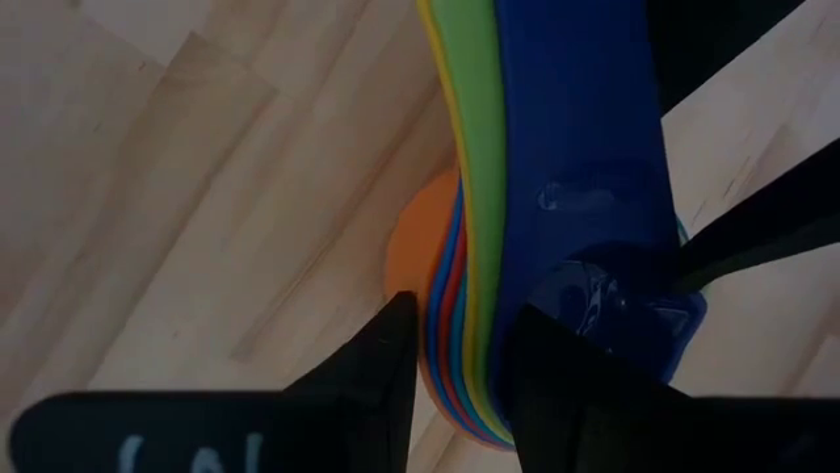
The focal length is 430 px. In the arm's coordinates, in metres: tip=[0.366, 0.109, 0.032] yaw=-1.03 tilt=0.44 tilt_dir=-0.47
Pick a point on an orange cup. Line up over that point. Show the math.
Orange cup: pixel (414, 243)
Going straight down, the gripper lands at: (403, 279)
Offset right in the picture ≈ -0.006 m (as if seen from straight overhead; perspective puts the point's pixel right of the landing spot)
Offset up in the picture ≈ 0.017 m
Picture right, in the arm's axes = (cos(yaw), sin(yaw)) = (cos(-1.03), sin(-1.03)) = (0.515, -0.857)
Picture up, in the arm's axes = (-sin(yaw), cos(yaw)) = (0.857, 0.515)
Move = offset right × picture right + offset up × picture up = -0.006 × (0.515, -0.857) + 0.017 × (0.857, 0.515) = (0.011, 0.014) m
Goal = tip + move = (0.366, 0.109) + (0.011, 0.014) = (0.377, 0.123) m
Length of the move = √(0.011² + 0.014²) = 0.018 m
Lined up before moving (within 0.02 m)? 0.018 < 0.02, so yes
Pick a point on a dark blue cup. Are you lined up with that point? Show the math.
Dark blue cup: pixel (576, 157)
Going straight down, the gripper lands at: (403, 279)
Offset right in the picture ≈ 0.011 m
Offset up in the picture ≈ 0.038 m
Picture right, in the arm's axes = (cos(yaw), sin(yaw)) = (cos(-1.03), sin(-1.03)) = (0.515, -0.857)
Picture up, in the arm's axes = (-sin(yaw), cos(yaw)) = (0.857, 0.515)
Move = offset right × picture right + offset up × picture up = 0.011 × (0.515, -0.857) + 0.038 × (0.857, 0.515) = (0.038, 0.010) m
Goal = tip + move = (0.366, 0.109) + (0.038, 0.010) = (0.404, 0.119) m
Length of the move = √(0.038² + 0.010²) = 0.039 m
Lined up (within 0.02 m)? 0.039 ≥ 0.02, so no
